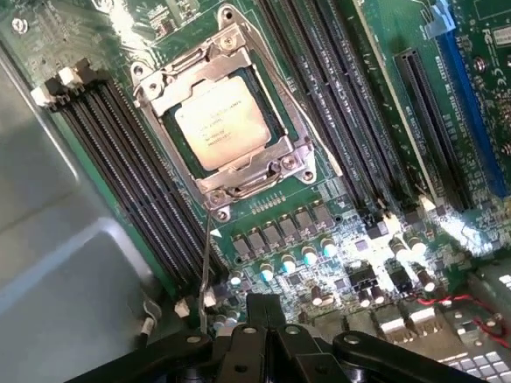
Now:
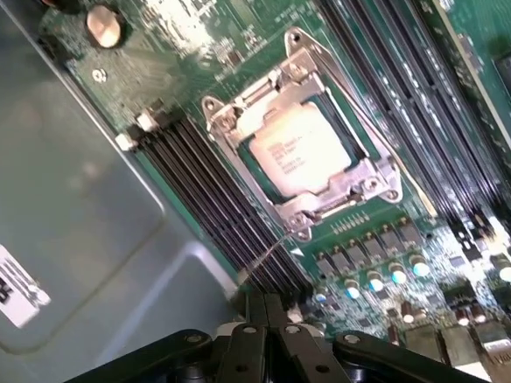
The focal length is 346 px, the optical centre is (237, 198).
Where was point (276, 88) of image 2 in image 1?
[206, 59]
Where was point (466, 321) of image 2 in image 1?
[367, 302]
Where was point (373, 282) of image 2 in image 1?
[286, 264]
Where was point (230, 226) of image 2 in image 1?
[149, 202]
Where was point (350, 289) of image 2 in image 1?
[265, 273]
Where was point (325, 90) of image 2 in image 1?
[251, 66]
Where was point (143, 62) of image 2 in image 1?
[72, 18]
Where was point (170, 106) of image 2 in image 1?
[96, 67]
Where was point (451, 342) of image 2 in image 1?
[354, 326]
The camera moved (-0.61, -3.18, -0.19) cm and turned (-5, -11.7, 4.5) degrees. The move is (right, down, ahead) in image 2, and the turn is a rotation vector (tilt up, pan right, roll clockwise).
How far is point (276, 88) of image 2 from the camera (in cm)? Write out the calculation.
Match in image 1: (206, 59)
Lens distortion: small
Without the rotation = (206, 59) rotated by (5, 11.7, -4.5) degrees = (265, 23)
Parallax in y = 23 - 88 = -65 px
Pixels from centre = 23 - 198 = -175 px
Depth = (focal length * move down - pixels from centre * move ahead) / parallax = (346 * (-3.18) - (-175) * (-0.19)) / (-65) = (-1100.28 - 33.25) / (-65) = -1133.53 / (-65) = 17.4 cm
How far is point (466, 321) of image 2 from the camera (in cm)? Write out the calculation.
Match in image 1: (367, 302)
Lens distortion: small
Without the rotation = (367, 302) rotated by (5, 11.7, -4.5) degrees = (459, 265)
Parallax in y = 265 - 321 = -56 px
Pixels from centre = 265 - 198 = 67 px
Depth = (focal length * move down - pixels from centre * move ahead) / parallax = (346 * (-3.18) - 67 * (-0.19)) / (-56) = (-1100.28 - (-12.73)) / (-56) = -1087.55 / (-56) = 19.4 cm
